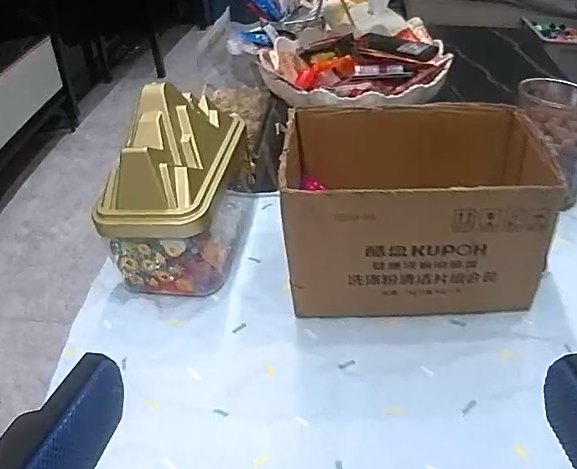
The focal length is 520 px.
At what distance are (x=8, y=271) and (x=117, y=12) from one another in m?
1.326

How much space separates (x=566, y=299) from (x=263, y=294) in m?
0.310

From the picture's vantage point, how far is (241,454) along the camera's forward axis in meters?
0.386

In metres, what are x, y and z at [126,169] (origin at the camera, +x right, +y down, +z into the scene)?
(-0.153, -0.059, 0.464)

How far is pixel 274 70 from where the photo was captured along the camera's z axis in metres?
0.722

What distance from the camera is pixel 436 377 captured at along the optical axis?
0.422 metres

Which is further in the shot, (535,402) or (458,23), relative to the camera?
(458,23)

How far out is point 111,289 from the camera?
1.788ft

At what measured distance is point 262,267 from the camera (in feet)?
1.819

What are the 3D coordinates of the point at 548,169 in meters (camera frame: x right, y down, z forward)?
(0.228, -0.056, 0.410)

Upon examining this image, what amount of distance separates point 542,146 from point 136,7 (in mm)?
2083

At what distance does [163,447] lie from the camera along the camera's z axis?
39.5 centimetres

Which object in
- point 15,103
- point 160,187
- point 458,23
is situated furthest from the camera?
point 458,23

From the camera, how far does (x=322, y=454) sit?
1.243 ft

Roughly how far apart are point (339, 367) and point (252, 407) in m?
0.085

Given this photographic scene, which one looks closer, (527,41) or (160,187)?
(160,187)

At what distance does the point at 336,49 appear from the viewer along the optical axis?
0.762m
